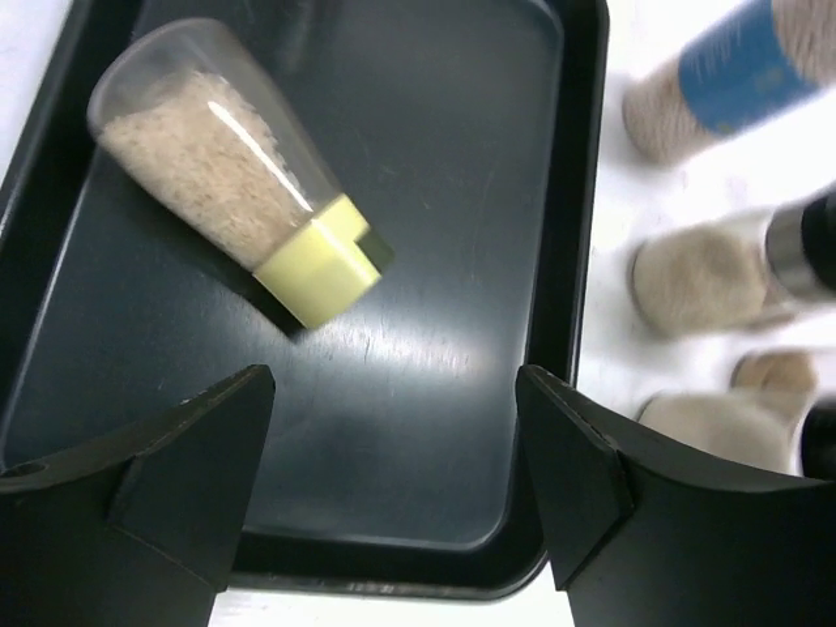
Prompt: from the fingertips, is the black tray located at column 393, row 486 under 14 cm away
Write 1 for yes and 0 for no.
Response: 1

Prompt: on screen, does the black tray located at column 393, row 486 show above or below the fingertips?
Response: below

